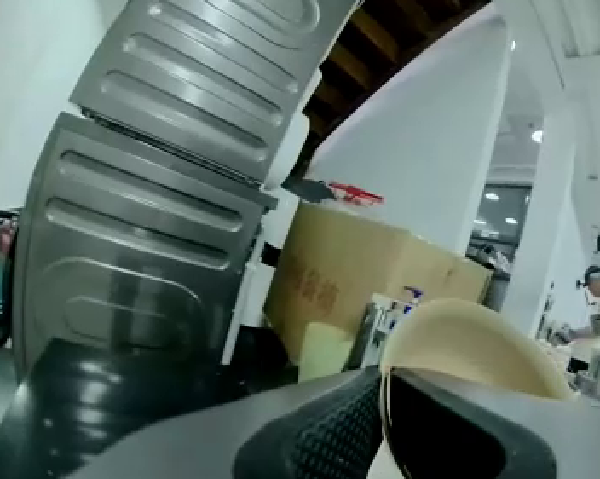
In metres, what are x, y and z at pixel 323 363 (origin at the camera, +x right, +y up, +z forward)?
(0.028, -0.189, 0.371)

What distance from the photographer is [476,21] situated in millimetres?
1149

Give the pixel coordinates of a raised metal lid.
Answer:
[201,138]

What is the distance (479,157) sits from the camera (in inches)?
38.16

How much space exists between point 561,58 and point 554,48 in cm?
18.5

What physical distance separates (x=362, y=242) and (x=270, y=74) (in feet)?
1.560

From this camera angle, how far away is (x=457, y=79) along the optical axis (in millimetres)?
1208

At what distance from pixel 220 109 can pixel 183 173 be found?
0.161 meters

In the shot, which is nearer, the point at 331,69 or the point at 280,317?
the point at 280,317

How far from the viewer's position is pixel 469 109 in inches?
42.70

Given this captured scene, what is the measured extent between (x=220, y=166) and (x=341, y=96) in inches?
66.13

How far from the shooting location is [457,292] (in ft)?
2.201

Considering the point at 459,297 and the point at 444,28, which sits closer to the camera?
the point at 459,297

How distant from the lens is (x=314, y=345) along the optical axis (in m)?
0.376

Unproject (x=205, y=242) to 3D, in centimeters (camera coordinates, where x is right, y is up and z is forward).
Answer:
(-21.7, -0.7, 60.8)

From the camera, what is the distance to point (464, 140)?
3.494 ft

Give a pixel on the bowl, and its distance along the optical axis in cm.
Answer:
(469, 338), 11.9 cm

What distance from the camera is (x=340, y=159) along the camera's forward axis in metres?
2.097

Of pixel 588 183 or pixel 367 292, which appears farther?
pixel 588 183
